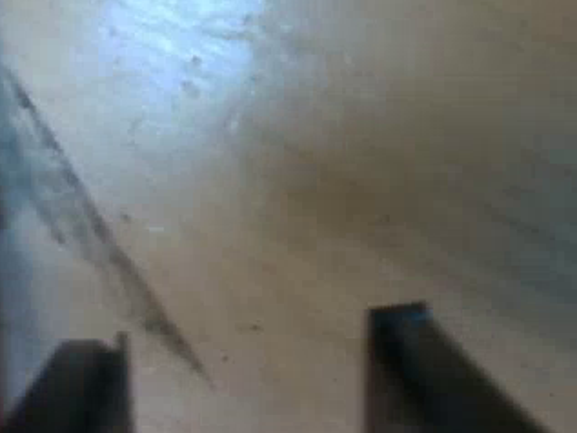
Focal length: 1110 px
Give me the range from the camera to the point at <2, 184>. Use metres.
0.203 metres
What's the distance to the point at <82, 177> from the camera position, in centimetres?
20.2 centimetres
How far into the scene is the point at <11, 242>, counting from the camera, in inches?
8.1 inches
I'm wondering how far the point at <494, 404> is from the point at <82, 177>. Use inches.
4.9 inches
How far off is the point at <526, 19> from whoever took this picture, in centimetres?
19.1 centimetres
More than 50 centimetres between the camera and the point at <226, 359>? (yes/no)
no
